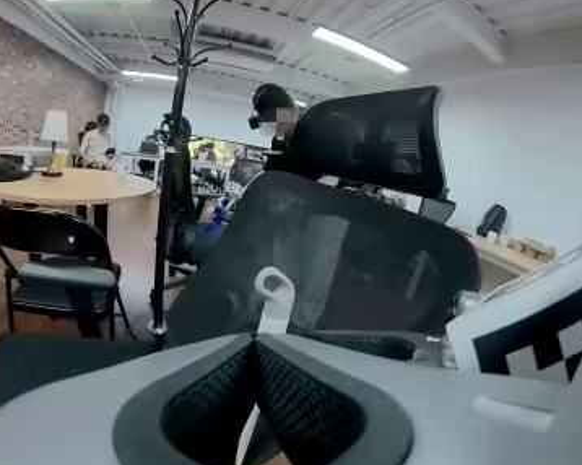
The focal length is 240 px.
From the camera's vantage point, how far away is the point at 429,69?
3064mm

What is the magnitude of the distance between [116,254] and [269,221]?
2020 millimetres

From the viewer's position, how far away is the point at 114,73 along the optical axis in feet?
11.62

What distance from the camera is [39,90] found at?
208.5 centimetres

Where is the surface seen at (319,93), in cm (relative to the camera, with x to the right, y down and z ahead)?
(67.1, -290.5, 474.8)

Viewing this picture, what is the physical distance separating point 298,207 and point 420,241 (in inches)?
9.42

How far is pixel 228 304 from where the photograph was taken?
455 millimetres

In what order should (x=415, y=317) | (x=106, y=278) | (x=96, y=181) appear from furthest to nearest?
1. (x=96, y=181)
2. (x=106, y=278)
3. (x=415, y=317)

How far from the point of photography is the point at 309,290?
365mm

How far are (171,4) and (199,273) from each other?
3496mm

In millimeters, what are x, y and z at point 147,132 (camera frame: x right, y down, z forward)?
(-2801, -1993, 4074)

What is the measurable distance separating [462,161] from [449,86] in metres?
1.07

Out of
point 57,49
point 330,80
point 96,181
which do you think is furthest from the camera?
point 330,80

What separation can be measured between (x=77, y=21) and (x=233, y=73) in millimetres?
3003

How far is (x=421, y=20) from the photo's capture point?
2.15 meters

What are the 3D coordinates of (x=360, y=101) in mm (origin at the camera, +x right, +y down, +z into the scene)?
(126, -225, 396)

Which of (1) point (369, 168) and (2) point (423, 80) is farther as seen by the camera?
(2) point (423, 80)

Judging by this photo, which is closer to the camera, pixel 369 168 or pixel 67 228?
pixel 369 168

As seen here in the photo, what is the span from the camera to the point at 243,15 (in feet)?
7.93

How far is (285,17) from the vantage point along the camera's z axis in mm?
2586

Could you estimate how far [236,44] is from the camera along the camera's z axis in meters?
3.17

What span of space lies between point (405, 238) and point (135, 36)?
16.833ft

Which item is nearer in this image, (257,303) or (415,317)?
(415,317)
